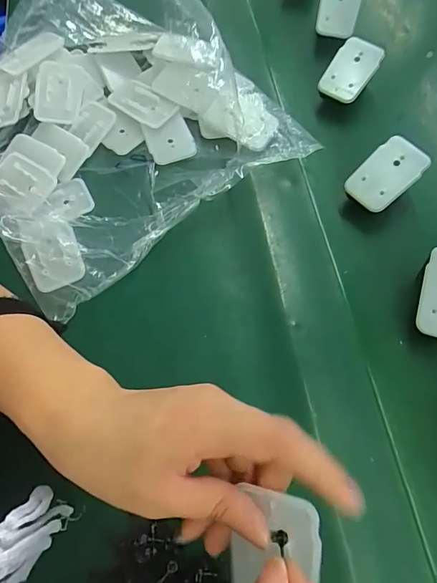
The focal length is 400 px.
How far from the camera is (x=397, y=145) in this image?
340mm

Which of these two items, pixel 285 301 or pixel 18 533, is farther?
pixel 285 301

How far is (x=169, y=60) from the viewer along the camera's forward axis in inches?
15.60

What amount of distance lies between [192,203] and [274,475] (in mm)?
225

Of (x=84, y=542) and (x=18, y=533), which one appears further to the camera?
(x=84, y=542)

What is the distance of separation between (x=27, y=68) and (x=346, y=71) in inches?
12.53

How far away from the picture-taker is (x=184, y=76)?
1.275 ft

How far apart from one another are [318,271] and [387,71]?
23.9 cm

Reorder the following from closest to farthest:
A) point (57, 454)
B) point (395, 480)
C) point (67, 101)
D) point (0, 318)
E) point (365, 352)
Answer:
point (57, 454) → point (0, 318) → point (395, 480) → point (365, 352) → point (67, 101)

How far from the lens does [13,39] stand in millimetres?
415

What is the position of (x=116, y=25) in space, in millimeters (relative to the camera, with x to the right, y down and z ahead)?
(-107, -278, 421)

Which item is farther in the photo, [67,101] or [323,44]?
[323,44]

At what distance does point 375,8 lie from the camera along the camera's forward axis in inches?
17.82

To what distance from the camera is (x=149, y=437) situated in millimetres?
180

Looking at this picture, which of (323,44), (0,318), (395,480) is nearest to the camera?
(0,318)

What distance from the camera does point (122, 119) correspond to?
1.306ft

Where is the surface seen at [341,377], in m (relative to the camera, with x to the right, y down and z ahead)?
(0.094, 0.066, 0.309)

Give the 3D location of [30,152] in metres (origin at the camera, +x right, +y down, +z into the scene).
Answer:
(-0.179, -0.132, 0.385)

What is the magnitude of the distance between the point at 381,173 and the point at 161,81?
230 mm

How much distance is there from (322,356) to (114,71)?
0.352 m

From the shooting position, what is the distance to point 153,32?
41.1 cm

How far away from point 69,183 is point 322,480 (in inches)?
13.22

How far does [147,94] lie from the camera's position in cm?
40.0
